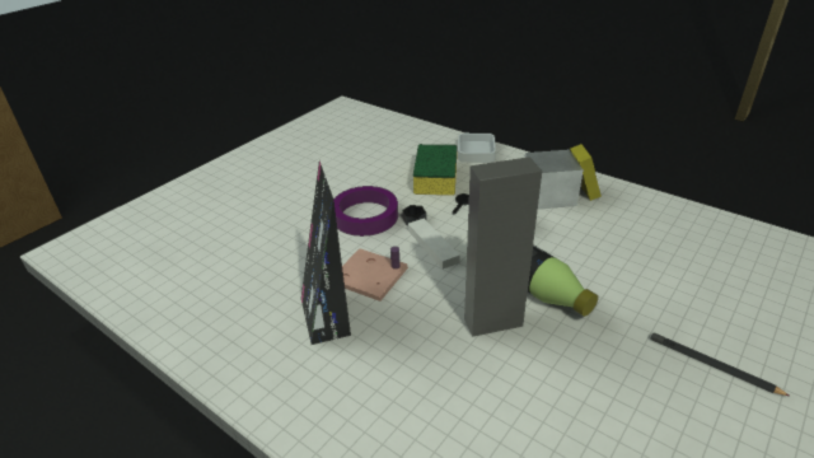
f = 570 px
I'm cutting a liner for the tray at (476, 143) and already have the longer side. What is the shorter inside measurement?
About 2.3 inches.
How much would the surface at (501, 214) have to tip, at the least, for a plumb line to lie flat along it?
About 0 degrees.
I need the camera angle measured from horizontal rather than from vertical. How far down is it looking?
About 36 degrees.
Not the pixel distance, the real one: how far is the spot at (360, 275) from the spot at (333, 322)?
About 4.3 inches.
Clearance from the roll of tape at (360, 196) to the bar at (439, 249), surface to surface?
About 1.1 inches.
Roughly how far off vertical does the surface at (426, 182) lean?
About 1 degree.
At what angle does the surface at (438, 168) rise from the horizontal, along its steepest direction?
About 1 degree.
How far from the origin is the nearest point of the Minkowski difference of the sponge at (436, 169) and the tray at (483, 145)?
About 0.5 inches.
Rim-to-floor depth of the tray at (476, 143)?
About 0.6 inches.
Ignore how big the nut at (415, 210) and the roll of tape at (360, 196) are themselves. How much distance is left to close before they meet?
About 0.3 inches.
